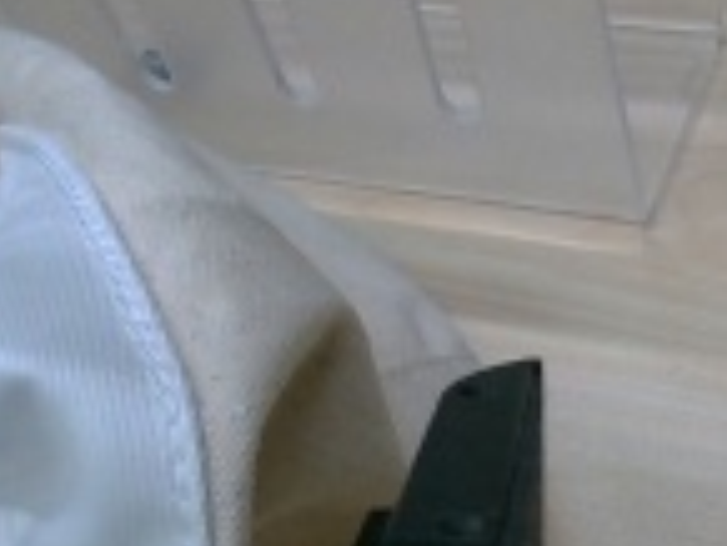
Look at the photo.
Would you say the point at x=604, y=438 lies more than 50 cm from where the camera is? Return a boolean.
False
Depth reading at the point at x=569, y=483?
About 19.7 cm.
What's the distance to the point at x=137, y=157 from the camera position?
About 14.8 cm.
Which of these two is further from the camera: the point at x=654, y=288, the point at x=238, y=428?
The point at x=654, y=288.
